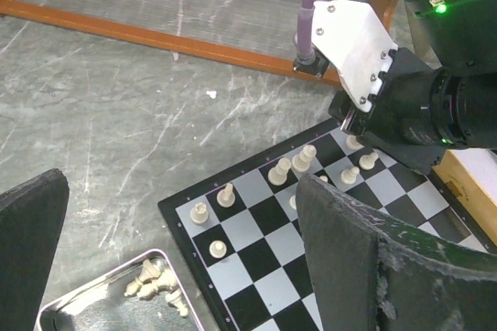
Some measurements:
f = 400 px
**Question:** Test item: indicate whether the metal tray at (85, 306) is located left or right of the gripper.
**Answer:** Horizontally, the metal tray at (85, 306) is offset from the gripper to the left.

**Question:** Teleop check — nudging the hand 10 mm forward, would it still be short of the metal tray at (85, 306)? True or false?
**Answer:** True.

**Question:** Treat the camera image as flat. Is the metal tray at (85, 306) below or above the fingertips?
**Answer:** The metal tray at (85, 306) appears below the fingertips in the camera image.

